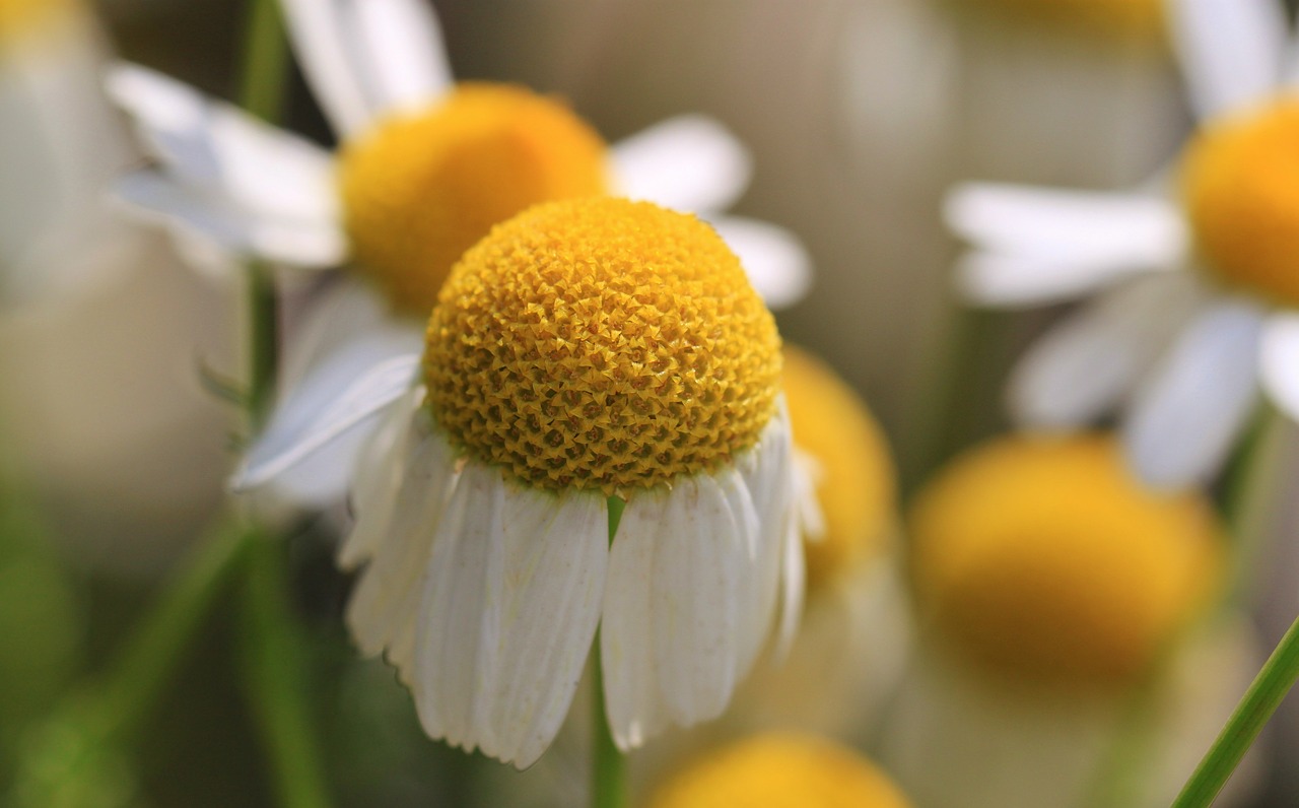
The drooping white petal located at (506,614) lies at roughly 1.9 inches from the camera.
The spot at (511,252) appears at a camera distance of 1.9 inches.
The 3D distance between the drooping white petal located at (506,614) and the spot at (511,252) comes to 0.3 inches.
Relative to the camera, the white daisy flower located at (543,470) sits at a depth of 1.9 inches.
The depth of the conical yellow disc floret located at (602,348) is 1.9 inches.
